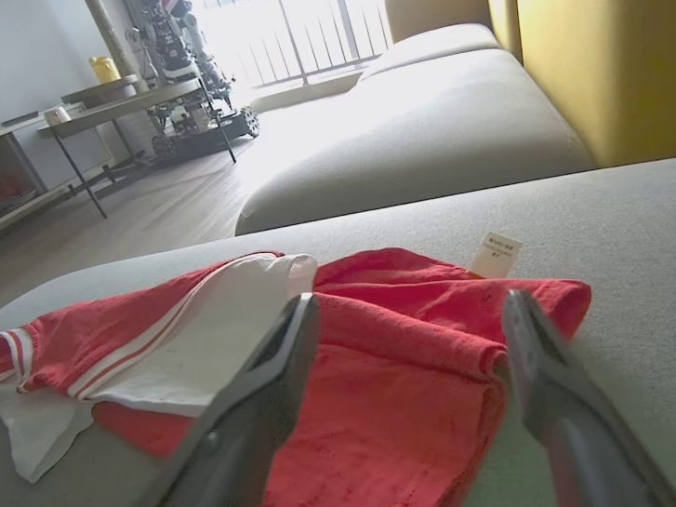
Prompt: Depth estimate for point (277,275), please.
Response: About 32.7 centimetres

Prompt: i need the depth for point (199,483)
Response: About 7.1 centimetres

Prompt: I'd like the distance from the camera to point (19,431).
Response: About 34.2 centimetres

Prompt: Point (277,275) from point (47,193), distance?
Response: About 285.2 centimetres

Prompt: Distance of point (47,193) from camera < 660 centimetres? (yes/no)
Response: Yes

Prompt: How far is point (376,454) from where the picture was taken?
Response: About 21.9 centimetres

Prompt: Along the viewing direction, how far away is point (282,73)?
Response: About 414.2 centimetres

